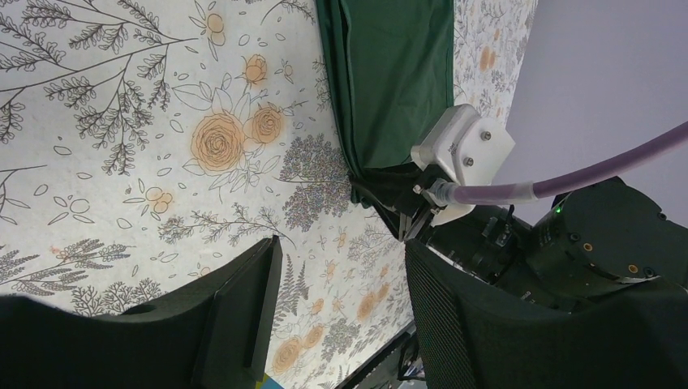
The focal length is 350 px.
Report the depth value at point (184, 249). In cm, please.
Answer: About 23 centimetres
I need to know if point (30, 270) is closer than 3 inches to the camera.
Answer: No
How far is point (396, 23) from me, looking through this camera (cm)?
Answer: About 34 centimetres
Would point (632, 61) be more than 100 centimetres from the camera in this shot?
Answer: No
